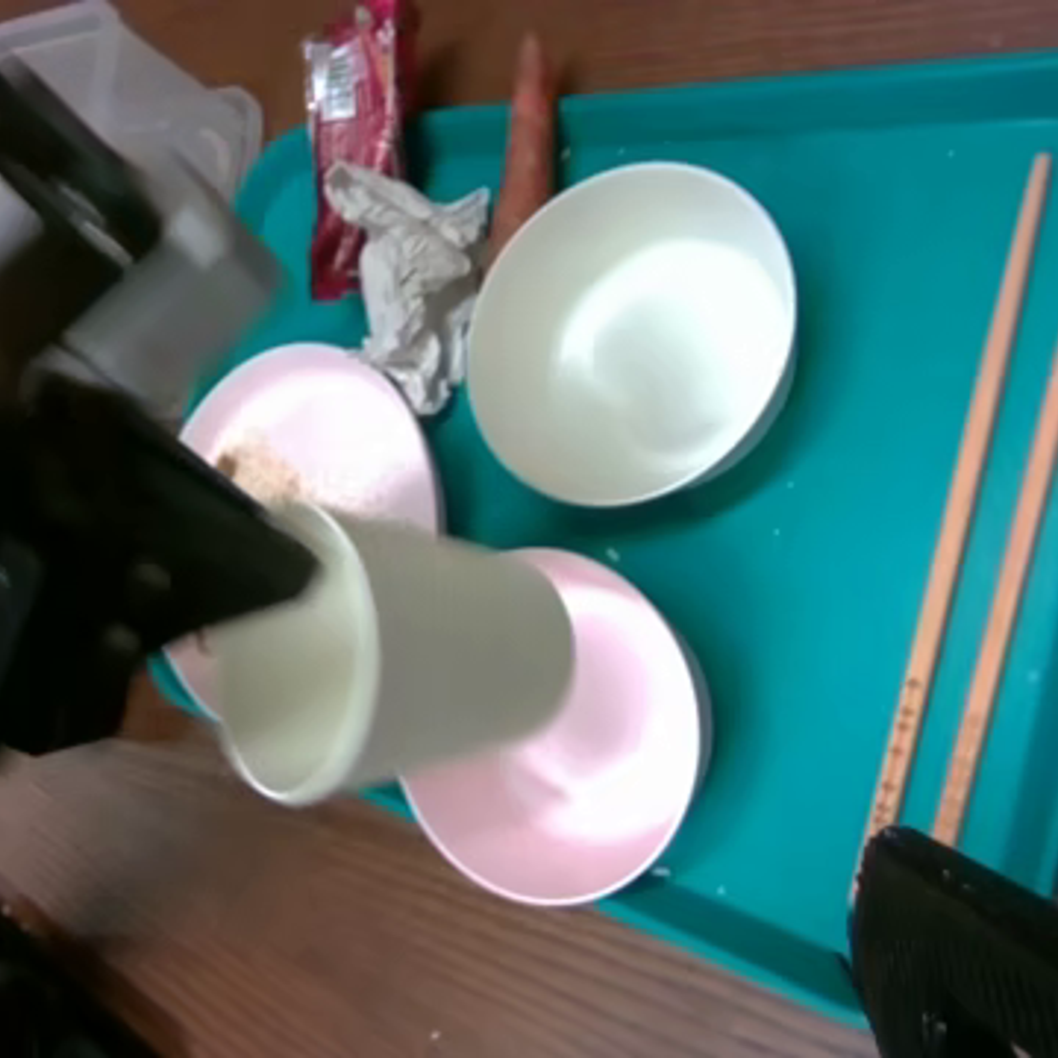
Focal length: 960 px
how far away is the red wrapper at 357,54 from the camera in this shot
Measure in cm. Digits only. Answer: 43
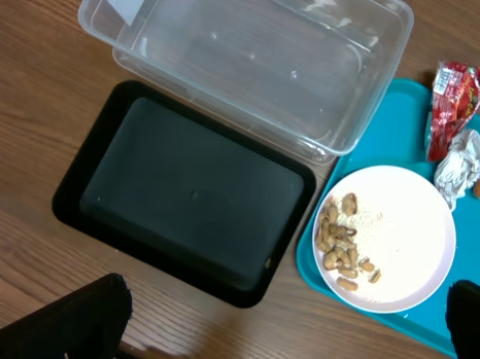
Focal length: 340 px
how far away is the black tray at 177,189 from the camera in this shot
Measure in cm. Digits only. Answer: 43
